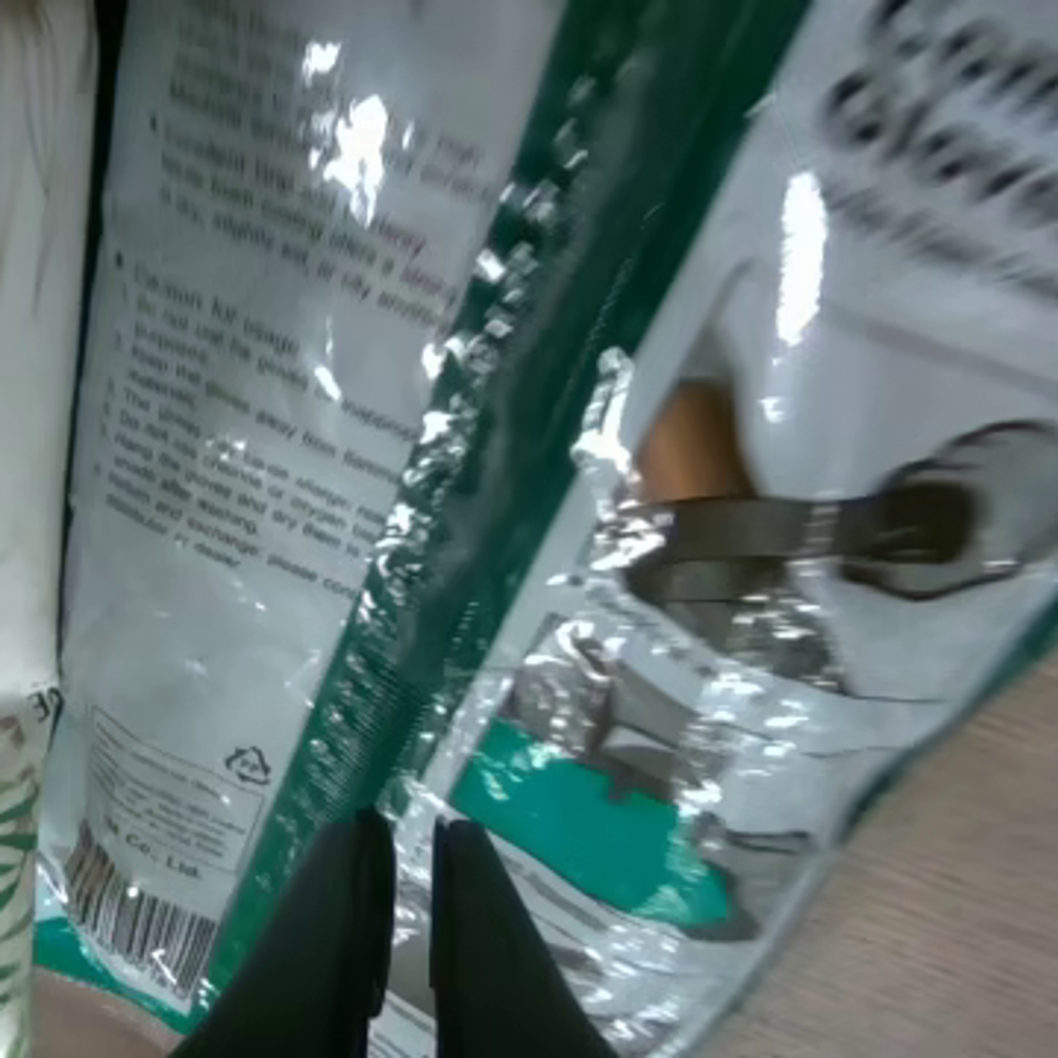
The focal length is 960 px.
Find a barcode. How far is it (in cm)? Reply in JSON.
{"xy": [151, 930], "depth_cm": 18.6}
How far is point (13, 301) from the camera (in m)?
0.110
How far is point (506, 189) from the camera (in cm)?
10.0
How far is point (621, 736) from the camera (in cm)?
12.4
